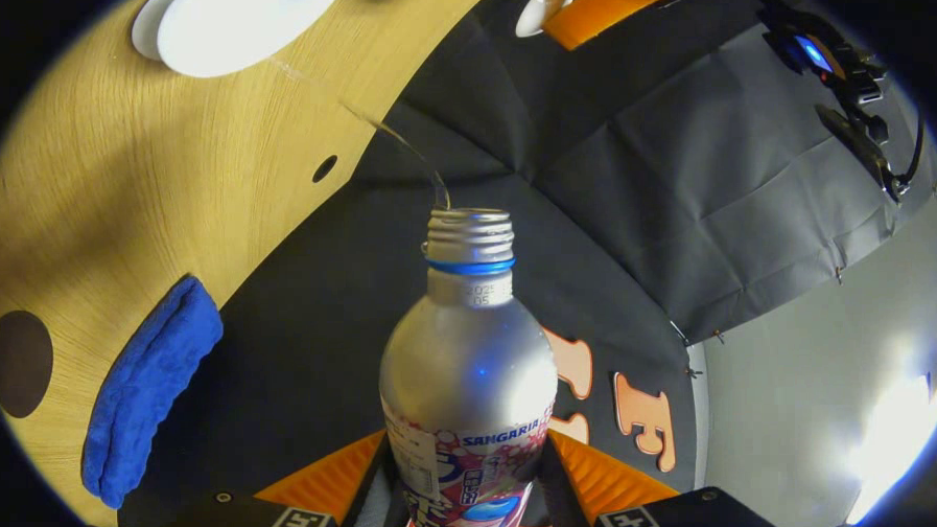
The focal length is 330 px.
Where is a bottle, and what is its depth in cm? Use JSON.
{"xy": [467, 382], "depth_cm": 8.6}
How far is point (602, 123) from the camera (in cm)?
65.8
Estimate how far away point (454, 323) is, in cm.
9.4
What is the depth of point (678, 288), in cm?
89.2
